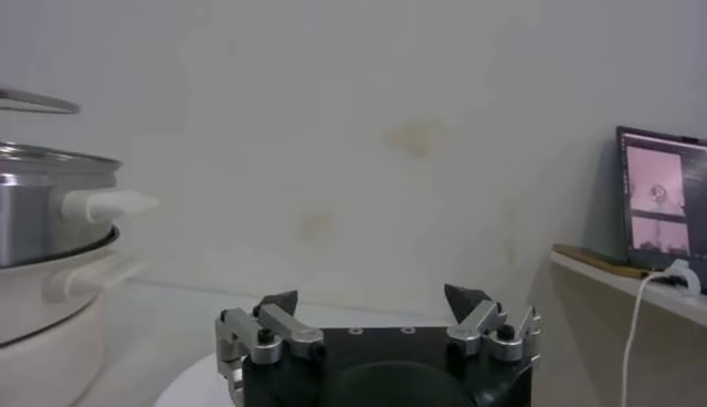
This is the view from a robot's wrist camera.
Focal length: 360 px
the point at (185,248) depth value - 52cm
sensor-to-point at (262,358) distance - 13cm
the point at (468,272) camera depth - 58cm
